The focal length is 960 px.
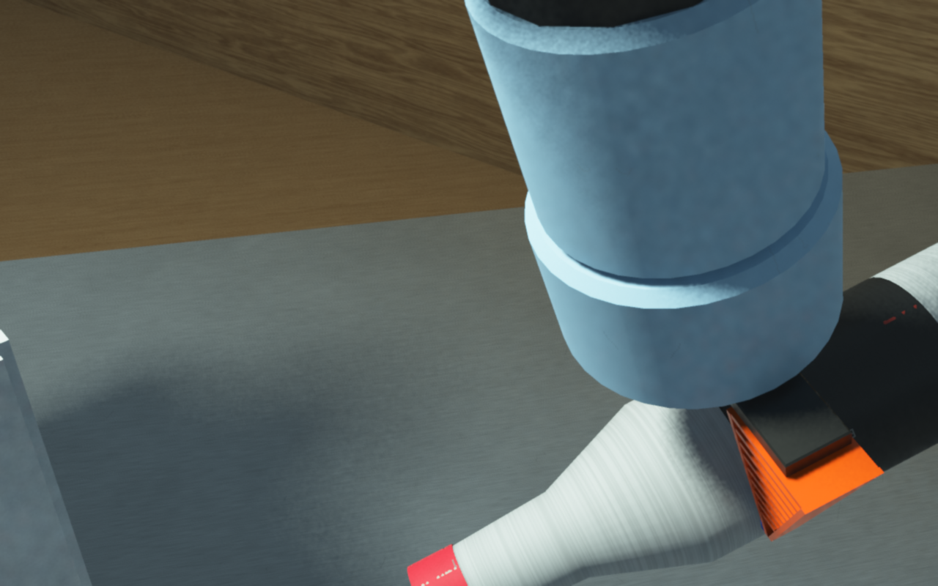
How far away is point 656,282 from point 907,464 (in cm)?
49.3

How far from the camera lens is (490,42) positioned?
0.615 feet

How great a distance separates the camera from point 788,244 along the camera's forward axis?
215 millimetres

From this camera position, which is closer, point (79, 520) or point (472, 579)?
point (472, 579)

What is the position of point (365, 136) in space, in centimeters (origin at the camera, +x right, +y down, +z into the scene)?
(-31.5, -47.6, 292.7)

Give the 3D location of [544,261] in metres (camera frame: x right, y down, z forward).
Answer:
(0.018, -0.008, 0.236)

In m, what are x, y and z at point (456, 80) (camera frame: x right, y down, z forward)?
(-0.034, -0.600, 2.716)

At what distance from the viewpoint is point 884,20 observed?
77.72 inches

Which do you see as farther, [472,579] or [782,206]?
[472,579]

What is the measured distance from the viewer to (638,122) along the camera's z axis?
18.1 cm

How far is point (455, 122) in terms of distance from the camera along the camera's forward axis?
2.795 meters

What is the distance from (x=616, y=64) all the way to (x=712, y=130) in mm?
25

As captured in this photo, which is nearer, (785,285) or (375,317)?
(785,285)

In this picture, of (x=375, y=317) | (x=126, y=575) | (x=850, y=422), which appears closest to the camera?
(x=850, y=422)

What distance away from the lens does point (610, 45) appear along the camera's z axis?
17.0 cm

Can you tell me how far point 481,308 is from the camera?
76.0cm

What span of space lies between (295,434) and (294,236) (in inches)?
9.70

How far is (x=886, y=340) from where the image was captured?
311 mm

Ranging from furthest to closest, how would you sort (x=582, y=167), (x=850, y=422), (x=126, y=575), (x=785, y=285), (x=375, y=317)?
(x=375, y=317) > (x=126, y=575) > (x=850, y=422) > (x=785, y=285) > (x=582, y=167)

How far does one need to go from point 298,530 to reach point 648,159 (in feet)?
1.466

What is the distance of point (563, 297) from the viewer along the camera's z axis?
0.784 feet

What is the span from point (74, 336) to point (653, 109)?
2.104ft

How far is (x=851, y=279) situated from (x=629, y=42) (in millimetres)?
697
